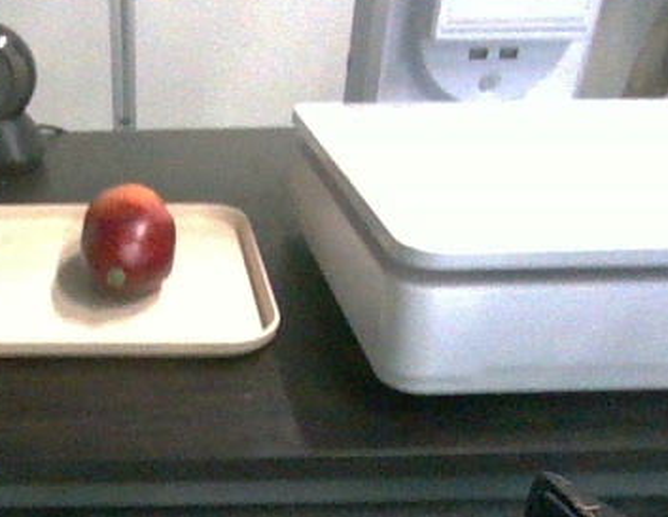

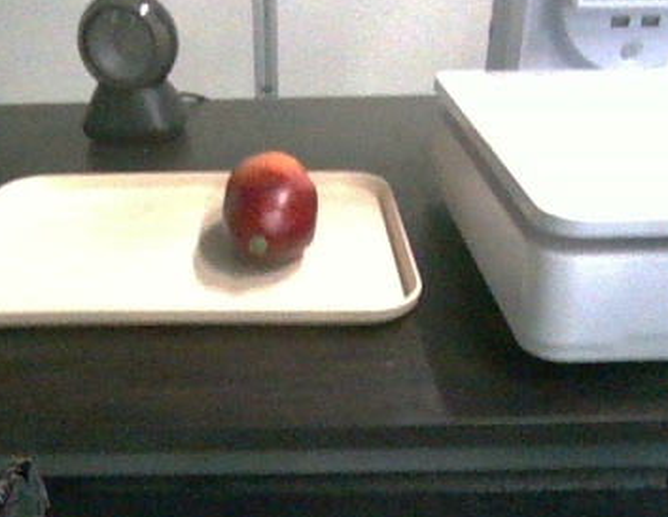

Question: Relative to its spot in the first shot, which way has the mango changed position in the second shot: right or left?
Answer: Right.

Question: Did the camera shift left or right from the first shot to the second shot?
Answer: Left.

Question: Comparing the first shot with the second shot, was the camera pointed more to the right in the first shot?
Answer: Yes.

